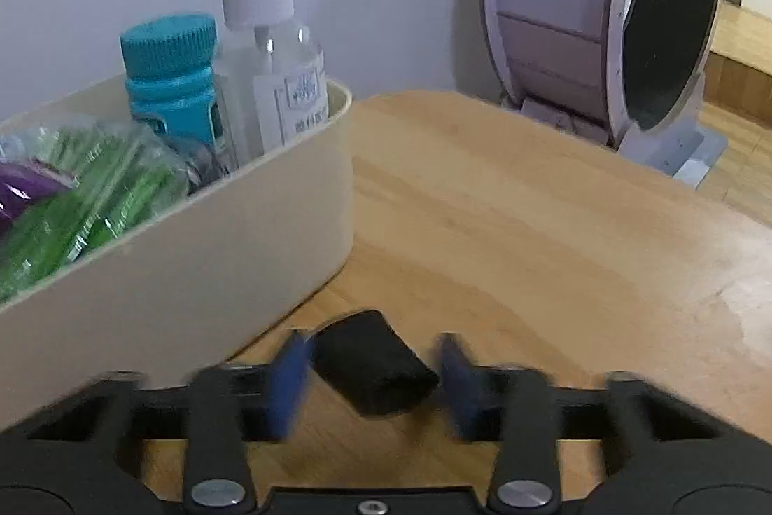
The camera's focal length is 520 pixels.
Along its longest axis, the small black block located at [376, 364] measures 3.8 cm.
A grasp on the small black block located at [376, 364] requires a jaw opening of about 2.6 cm.
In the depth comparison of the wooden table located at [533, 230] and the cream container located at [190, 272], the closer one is the cream container.
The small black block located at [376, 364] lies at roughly 14.7 cm from the camera.
